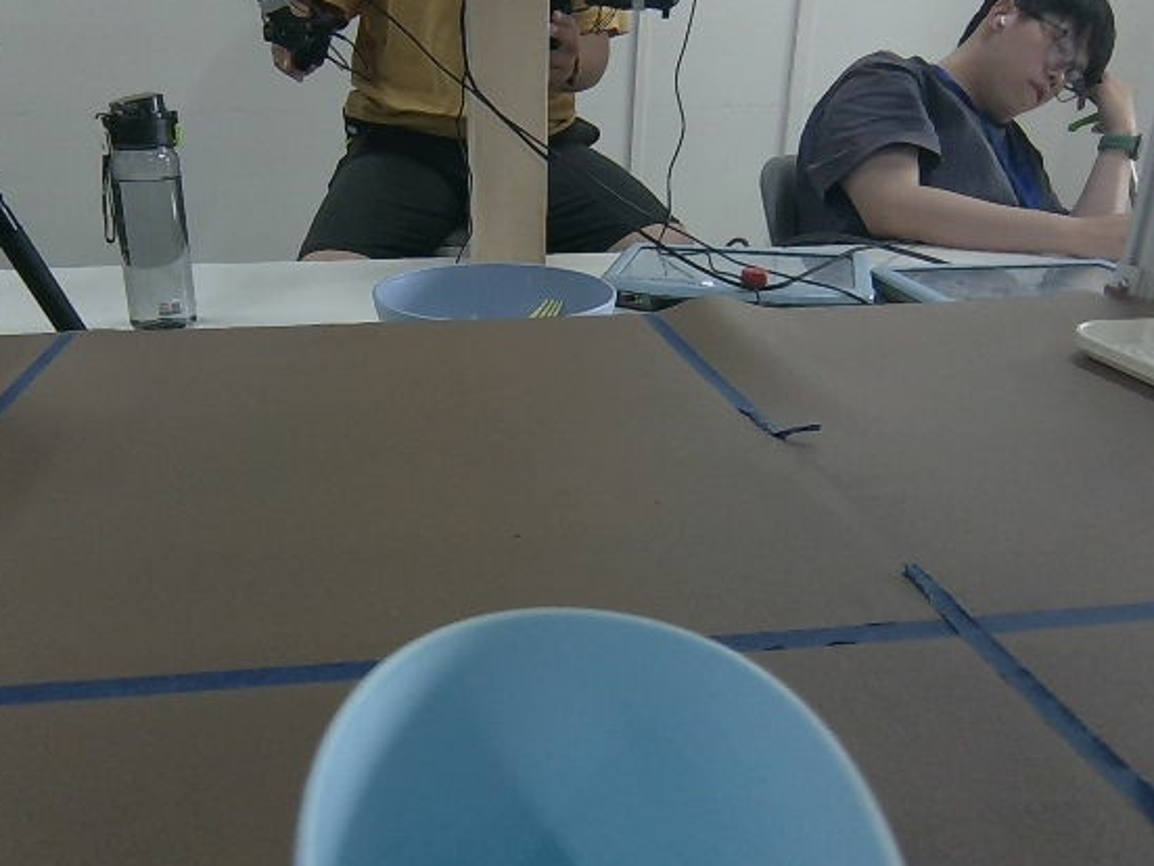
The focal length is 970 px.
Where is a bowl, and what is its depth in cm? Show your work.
Location: (448, 289)
Edges: (373, 294), (611, 288)
Size in pixels = √((611 - 373)² + (294 - 288)²) = 238 px
Actual size ≈ 19.8 cm
Depth = focal length × actual size / size in pixels = 970 × 19.8 / 238 = 80.7 cm
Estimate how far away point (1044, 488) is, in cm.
43.2
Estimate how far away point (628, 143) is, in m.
2.535
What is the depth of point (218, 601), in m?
0.348
